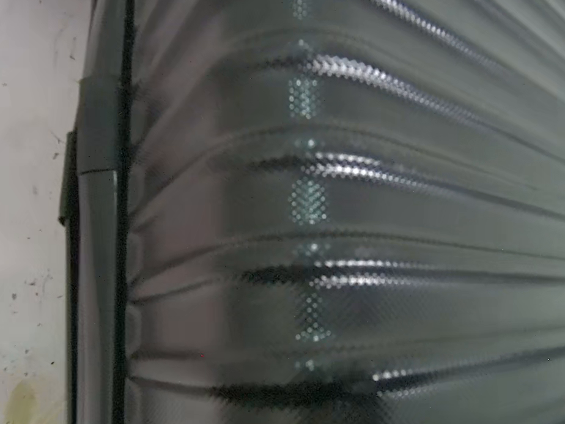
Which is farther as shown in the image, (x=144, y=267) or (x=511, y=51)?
(x=511, y=51)

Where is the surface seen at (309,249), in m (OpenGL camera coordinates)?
(0.005, -0.006, -0.073)

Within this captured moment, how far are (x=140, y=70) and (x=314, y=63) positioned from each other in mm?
61

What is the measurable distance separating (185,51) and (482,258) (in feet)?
0.278

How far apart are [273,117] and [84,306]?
0.076 meters

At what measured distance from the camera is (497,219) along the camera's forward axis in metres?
0.105

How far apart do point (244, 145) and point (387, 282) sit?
0.037 meters

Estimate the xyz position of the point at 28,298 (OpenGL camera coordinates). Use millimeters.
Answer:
(-135, -45, -238)

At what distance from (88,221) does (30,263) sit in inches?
5.90

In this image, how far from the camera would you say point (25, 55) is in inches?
10.67

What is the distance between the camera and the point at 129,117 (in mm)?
126

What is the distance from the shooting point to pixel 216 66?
0.293ft

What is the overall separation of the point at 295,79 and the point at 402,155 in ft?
0.091

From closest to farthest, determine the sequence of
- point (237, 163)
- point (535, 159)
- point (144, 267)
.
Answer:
point (237, 163) < point (144, 267) < point (535, 159)

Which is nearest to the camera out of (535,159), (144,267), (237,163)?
(237,163)

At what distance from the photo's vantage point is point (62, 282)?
24.7cm

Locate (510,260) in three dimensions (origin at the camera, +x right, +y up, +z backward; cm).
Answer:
(6.3, -1.2, -10.5)

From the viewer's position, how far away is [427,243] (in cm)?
8.7

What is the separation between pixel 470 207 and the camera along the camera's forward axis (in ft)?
0.326

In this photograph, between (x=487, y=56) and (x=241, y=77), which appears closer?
(x=241, y=77)

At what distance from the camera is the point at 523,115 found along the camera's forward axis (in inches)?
4.91

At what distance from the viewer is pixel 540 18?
144 millimetres
